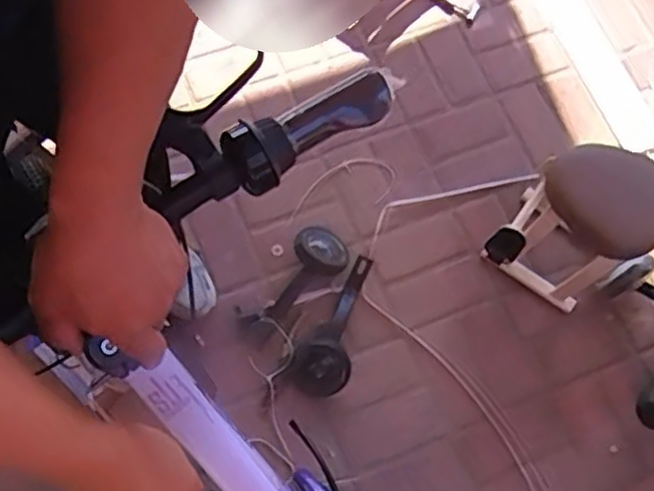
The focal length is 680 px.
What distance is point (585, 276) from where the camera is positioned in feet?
4.355

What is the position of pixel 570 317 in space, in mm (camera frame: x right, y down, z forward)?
(478, 144, 1372)

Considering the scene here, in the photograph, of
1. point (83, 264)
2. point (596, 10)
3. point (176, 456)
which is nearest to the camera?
point (83, 264)

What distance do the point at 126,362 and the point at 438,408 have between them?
89.4cm

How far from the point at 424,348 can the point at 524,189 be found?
1.303ft

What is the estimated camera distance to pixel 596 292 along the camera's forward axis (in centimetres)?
138.7

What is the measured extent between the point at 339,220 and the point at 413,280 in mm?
216

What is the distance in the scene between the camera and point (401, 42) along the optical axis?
1557 mm

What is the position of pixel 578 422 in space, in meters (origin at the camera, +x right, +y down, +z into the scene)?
(0.460, 0.327, 1.264)

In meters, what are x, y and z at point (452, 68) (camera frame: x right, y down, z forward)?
(0.272, -0.385, 1.546)

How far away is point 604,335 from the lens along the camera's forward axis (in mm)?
1352

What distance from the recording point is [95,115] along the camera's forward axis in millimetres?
396

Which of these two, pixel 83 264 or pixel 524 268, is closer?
pixel 83 264

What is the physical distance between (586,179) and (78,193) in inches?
38.71

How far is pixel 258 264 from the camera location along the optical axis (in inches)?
52.93

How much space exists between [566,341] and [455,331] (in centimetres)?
21.2

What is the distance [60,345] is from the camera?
47.6 centimetres

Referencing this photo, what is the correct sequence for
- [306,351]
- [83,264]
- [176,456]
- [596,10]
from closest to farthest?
[83,264], [176,456], [306,351], [596,10]

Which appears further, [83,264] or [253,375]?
[253,375]

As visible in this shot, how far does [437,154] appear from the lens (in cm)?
146.7

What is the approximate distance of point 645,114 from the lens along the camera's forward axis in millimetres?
1548

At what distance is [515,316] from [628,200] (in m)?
0.324

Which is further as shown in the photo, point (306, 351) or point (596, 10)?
point (596, 10)
